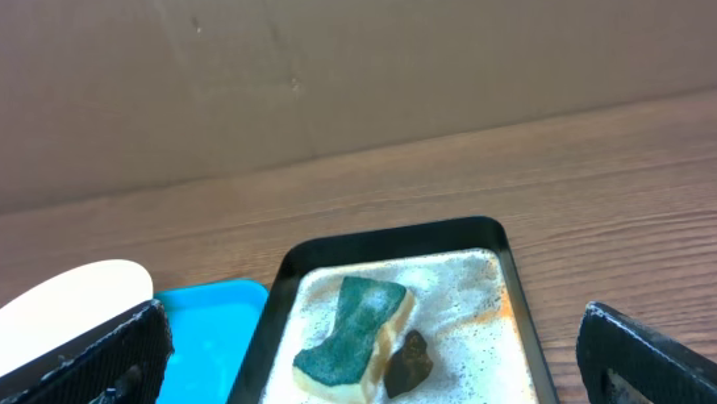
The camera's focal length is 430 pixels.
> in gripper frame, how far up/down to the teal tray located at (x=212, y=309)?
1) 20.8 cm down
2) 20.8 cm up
1) 20.8 cm down
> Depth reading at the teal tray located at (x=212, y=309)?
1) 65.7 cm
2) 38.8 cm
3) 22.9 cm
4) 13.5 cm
2) 38.8 cm
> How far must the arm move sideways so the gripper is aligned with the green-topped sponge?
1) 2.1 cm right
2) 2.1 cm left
2) 2.1 cm left
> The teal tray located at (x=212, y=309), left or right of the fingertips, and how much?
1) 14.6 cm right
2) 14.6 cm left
2) 14.6 cm left
